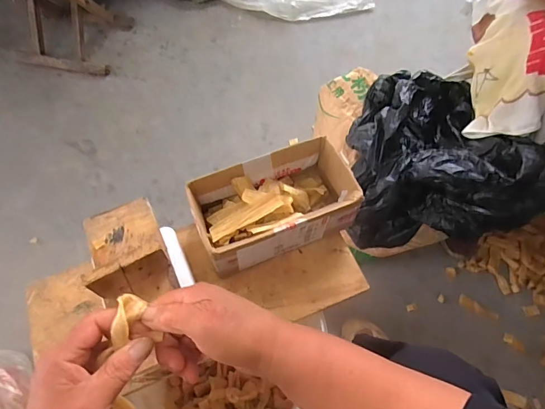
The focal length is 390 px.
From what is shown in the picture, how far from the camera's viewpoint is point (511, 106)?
0.696m

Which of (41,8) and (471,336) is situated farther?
(41,8)

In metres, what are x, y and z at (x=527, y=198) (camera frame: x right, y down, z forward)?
(0.421, -0.010, 0.638)

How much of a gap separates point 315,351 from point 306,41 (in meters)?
1.251

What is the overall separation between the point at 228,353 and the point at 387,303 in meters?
0.676

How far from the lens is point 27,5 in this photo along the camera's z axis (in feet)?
3.719

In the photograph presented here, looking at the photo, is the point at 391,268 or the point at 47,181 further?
the point at 47,181

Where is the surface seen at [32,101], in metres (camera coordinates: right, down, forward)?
(-0.711, -0.304, 1.145)

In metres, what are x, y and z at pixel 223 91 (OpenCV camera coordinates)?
(-0.154, -0.357, 1.218)

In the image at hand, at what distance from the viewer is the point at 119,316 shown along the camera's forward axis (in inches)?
12.00

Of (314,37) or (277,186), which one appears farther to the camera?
(314,37)

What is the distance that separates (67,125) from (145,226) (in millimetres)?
780

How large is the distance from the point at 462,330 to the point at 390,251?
0.814 ft

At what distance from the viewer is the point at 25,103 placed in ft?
3.760

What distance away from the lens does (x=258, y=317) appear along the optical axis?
314 mm

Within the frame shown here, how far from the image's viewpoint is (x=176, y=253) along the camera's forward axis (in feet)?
1.640

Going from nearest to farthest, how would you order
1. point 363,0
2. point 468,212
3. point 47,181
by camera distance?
point 468,212, point 47,181, point 363,0

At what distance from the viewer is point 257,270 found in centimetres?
55.2

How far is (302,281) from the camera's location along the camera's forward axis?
0.543 meters

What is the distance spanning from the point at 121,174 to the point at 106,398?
2.793 feet

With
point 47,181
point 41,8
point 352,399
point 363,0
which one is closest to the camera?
point 352,399

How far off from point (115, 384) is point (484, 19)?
957 mm

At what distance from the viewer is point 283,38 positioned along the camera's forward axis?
1.351m
